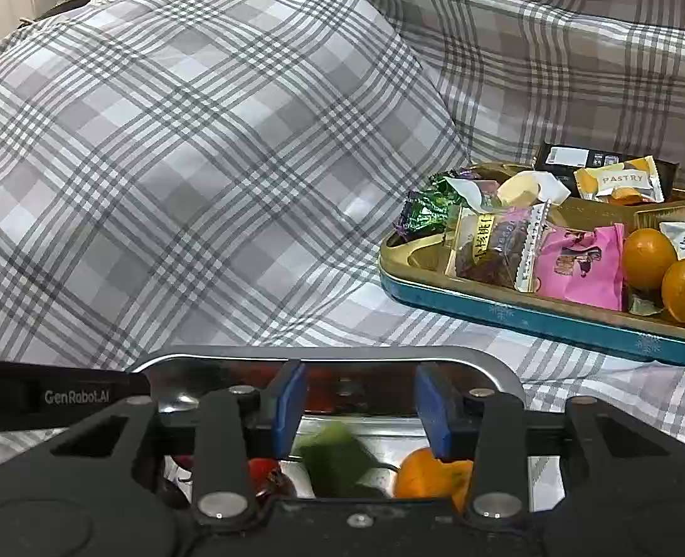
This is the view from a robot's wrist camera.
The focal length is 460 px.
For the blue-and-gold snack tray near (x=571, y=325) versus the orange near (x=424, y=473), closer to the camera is the orange.
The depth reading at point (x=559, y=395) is twenty-two centimetres.
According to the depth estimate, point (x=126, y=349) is thirty-four centimetres from the camera.
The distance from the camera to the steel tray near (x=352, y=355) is twenty-six centimetres.
